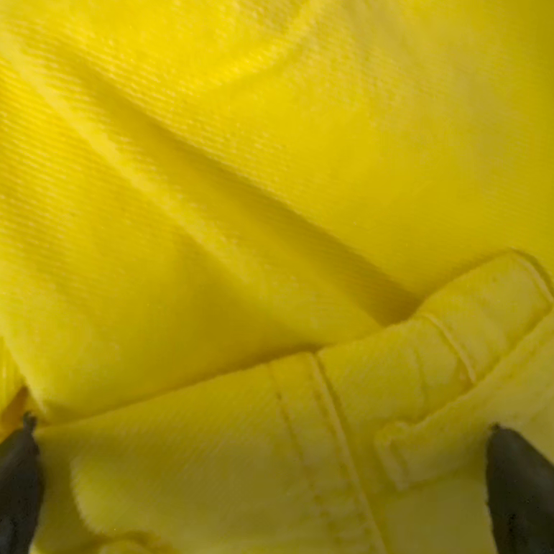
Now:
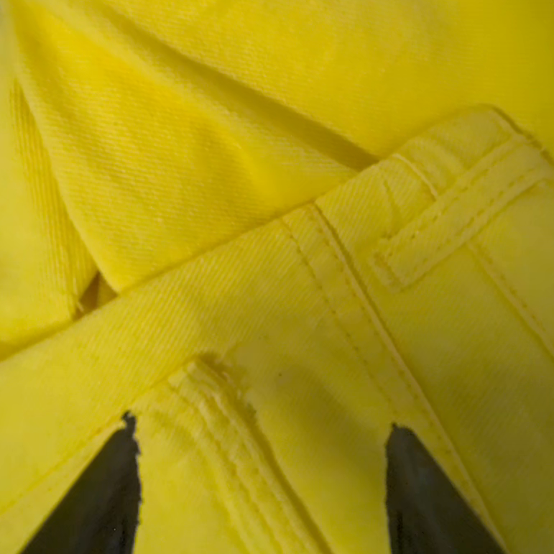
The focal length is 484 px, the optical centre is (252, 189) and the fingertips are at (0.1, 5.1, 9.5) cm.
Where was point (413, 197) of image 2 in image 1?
[447, 376]
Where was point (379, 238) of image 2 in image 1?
[397, 421]
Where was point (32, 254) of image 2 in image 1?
out of view
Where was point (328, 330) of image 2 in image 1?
[309, 526]
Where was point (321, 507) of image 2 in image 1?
out of view
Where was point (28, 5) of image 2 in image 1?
out of view
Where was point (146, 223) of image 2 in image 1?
[97, 348]
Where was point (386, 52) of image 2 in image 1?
[432, 167]
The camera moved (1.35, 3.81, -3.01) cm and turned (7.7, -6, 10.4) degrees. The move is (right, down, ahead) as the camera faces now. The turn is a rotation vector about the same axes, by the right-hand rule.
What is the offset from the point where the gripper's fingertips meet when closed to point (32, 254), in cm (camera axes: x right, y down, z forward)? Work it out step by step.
Match in image 1: out of view, so can't triangulate
Estimated depth: about 13.1 cm
Right of the camera: about -6.0 cm
Down from the camera: about 1.6 cm
From the fingertips = (right, down, depth) - fingertips = (-6.0, 1.6, 13.1) - (0.1, 5.1, 9.5) = (-6.1, -3.5, 3.6) cm
Between the fingers? no
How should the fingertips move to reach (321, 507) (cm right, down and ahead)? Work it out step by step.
Match in image 1: out of view, so can't triangulate
Estimated depth: about 11.9 cm
Right of the camera: about 1.7 cm
Down from the camera: about 7.3 cm
From the fingertips = (right, down, depth) - fingertips = (1.7, 7.3, 11.9) - (0.1, 5.1, 9.5) = (1.6, 2.2, 2.4) cm
Between the fingers? no
